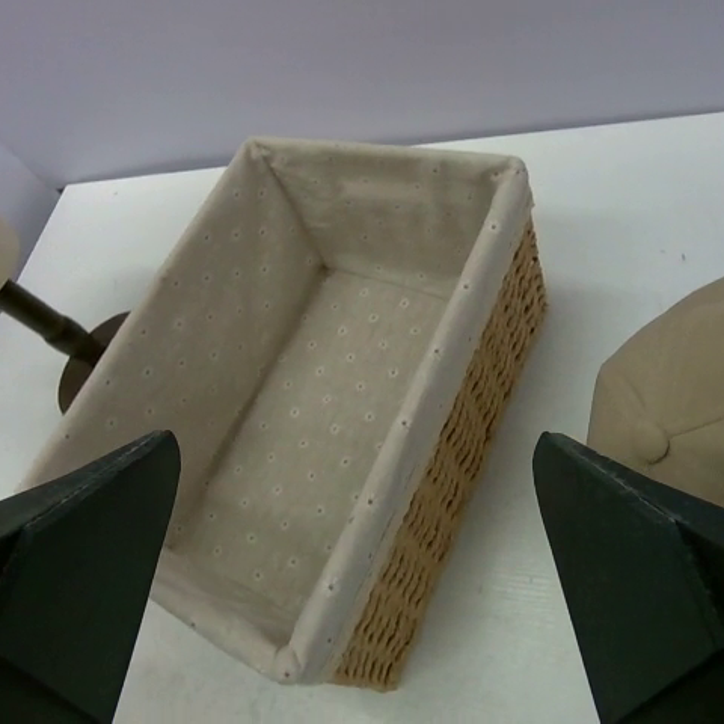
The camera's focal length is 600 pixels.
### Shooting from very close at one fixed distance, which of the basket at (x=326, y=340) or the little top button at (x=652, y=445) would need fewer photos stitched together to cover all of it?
the little top button

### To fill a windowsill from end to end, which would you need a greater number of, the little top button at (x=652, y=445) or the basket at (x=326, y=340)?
the little top button

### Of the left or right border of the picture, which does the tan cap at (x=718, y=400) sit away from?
left

